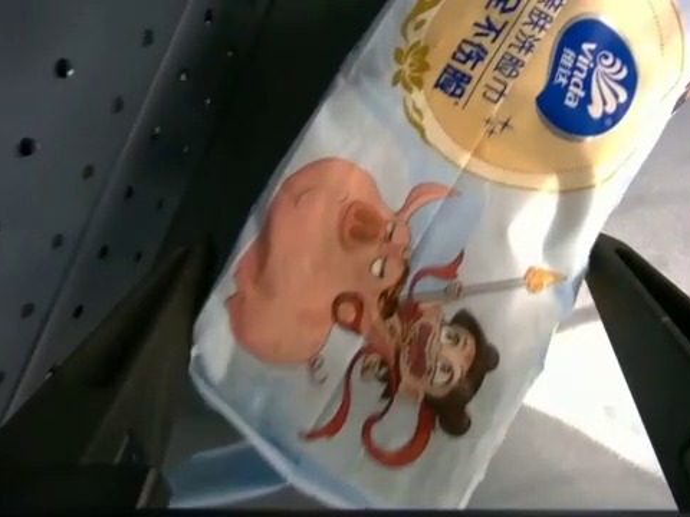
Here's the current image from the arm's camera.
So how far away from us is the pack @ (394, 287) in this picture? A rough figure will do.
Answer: I'd estimate 108 mm.
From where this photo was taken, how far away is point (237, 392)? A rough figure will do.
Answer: Roughly 116 mm.
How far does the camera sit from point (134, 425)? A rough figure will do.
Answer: 83 mm.
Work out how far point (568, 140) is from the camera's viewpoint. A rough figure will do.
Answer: The camera is 103 mm from point (568, 140).
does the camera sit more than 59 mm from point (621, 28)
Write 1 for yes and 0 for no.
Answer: 1
